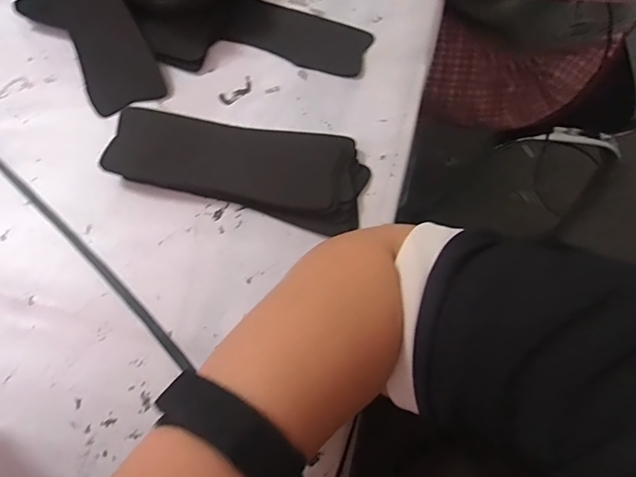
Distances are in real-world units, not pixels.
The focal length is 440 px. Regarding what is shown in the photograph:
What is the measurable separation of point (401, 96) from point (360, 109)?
0.046 m

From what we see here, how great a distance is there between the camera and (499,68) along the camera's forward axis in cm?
70.0

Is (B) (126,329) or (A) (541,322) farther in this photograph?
(B) (126,329)

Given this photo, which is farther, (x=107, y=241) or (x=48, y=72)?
(x=48, y=72)

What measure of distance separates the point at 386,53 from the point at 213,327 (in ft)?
1.047

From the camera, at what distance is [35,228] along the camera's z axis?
35.8cm

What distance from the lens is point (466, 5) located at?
0.675 m

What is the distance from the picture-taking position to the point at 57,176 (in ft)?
1.245

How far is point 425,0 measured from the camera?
498mm

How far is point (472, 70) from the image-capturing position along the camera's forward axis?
0.707m

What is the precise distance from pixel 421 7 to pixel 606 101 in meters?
0.600

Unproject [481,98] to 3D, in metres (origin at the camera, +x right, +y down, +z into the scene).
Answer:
(0.264, -0.226, 0.716)

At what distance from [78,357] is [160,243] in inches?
3.99

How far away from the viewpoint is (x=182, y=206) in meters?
0.371

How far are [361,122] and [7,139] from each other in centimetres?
31.7

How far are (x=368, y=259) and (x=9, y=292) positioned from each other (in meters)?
0.276

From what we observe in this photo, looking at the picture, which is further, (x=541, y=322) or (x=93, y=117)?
(x=93, y=117)

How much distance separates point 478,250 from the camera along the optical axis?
0.837 ft

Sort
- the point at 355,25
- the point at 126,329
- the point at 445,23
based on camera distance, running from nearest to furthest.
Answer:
the point at 126,329 → the point at 355,25 → the point at 445,23

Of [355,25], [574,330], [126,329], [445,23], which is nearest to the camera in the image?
[574,330]

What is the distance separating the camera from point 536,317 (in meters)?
0.233

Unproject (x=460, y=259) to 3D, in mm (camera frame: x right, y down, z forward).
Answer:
(82, 12, 255)

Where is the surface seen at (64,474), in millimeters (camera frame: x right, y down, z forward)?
(-165, 154, 290)
